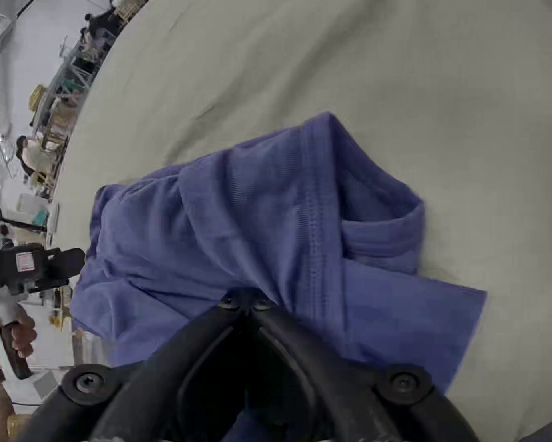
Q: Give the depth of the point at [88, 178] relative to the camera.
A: 351 mm
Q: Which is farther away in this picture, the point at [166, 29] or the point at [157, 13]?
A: the point at [157, 13]
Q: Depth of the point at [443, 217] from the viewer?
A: 85 mm
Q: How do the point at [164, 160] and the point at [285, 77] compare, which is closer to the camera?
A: the point at [285, 77]
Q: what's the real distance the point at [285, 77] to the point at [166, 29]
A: 406 mm
